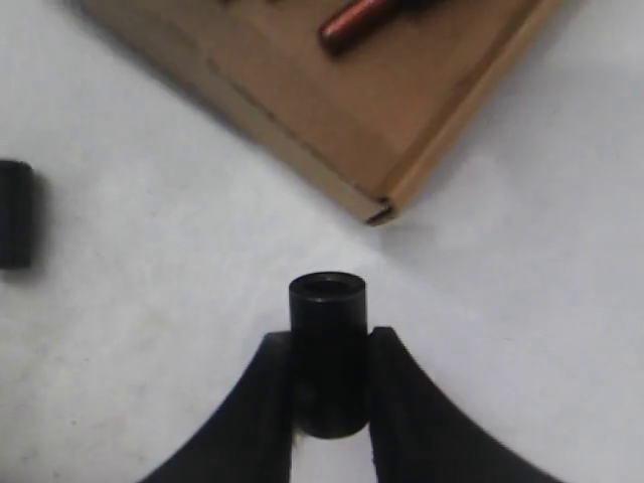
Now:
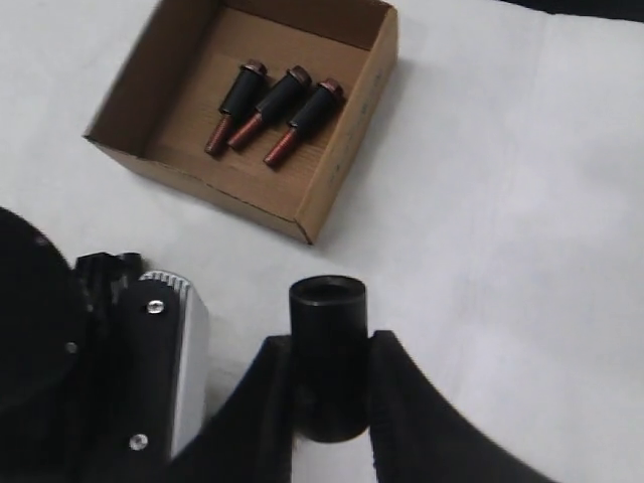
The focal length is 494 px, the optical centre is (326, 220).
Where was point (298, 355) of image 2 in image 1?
on the gripper
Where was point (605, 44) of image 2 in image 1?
out of view
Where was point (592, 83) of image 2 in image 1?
out of view
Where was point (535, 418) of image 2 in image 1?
out of view
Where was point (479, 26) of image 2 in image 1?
out of view
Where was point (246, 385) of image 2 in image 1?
on the gripper
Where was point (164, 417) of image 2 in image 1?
moved
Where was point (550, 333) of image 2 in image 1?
[591, 412]
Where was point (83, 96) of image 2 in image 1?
out of view
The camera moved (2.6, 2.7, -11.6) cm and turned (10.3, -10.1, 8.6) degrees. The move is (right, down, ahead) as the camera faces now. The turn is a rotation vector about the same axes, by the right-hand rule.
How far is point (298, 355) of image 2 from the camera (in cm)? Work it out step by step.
Match in image 1: it moves with the camera, so can't triangulate
Depth by eye ≈ 10.6 cm
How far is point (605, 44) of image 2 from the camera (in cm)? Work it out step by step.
Match in image 1: out of view, so can't triangulate
Depth by eye ≈ 32.0 cm
